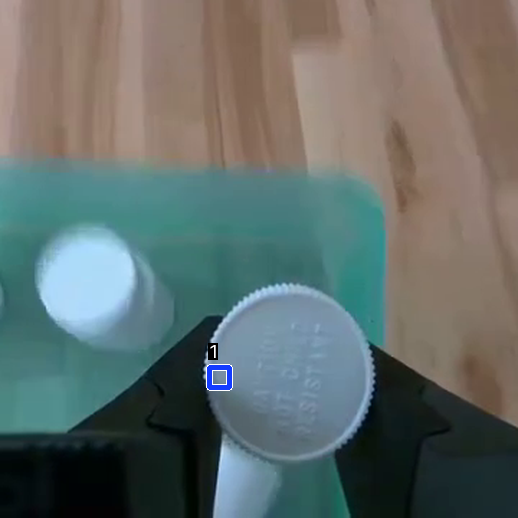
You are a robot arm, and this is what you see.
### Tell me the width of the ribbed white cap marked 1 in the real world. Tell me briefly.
To fit around the ribbed white cap marked 1, the fingers should spread 26 millimeters.

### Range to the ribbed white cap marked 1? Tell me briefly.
The ribbed white cap marked 1 sits 73 millimeters from the camera.

